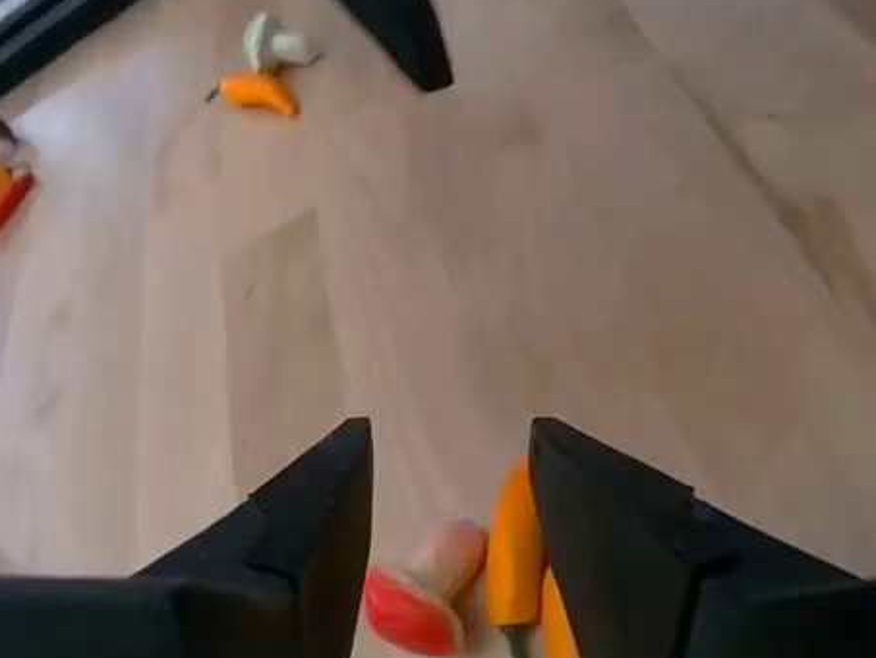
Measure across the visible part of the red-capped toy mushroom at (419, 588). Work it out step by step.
Real size ≈ 3.0 cm
Edge pixels: (406, 648), (433, 531)
Apparent size = sqrt((433 - 406)^2 + (648 - 531)^2) = 120 px
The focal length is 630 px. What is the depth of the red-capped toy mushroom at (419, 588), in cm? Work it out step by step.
Distance = focal length * real size / apparent size = 630 * 3.0 / 120 = 15.8 cm
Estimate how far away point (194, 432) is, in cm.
23.6
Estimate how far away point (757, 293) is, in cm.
16.6
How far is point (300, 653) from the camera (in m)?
0.062
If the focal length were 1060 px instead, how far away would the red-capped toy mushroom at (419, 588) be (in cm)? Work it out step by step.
Distance = focal length * real size / apparent size = 1060 * 3.0 / 120 = 26.5 cm
